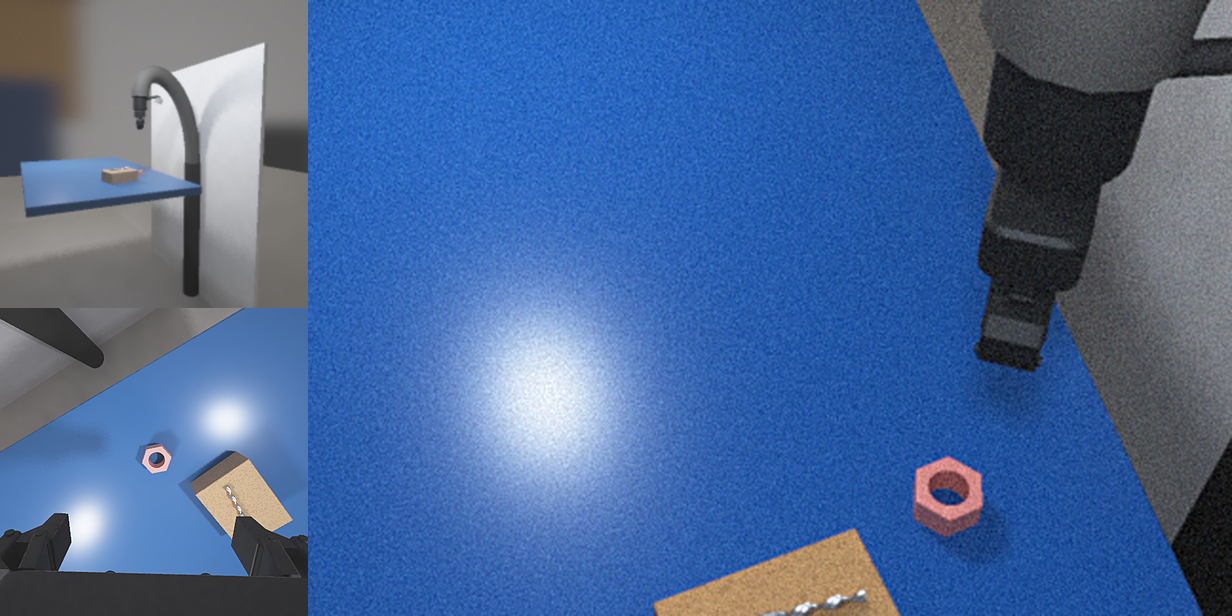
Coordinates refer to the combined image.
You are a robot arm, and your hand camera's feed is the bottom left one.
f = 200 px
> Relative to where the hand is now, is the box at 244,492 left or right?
Right
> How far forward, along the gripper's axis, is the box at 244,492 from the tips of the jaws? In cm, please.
15.7 centimetres
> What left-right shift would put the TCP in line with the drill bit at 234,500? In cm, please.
Right 12.5 centimetres
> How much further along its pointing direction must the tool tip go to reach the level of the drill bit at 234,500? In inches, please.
6.0 inches
